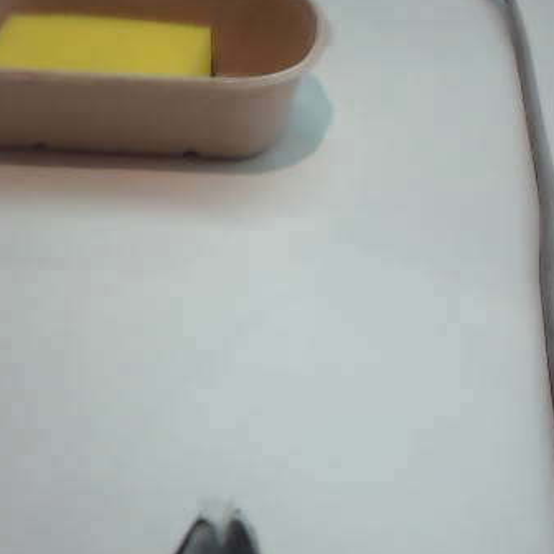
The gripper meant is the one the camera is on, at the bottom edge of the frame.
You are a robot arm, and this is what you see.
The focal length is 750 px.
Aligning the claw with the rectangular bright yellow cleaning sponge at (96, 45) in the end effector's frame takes 9.1 cm to the left and 3.0 cm down.
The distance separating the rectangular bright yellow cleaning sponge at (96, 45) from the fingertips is 31.9 cm.
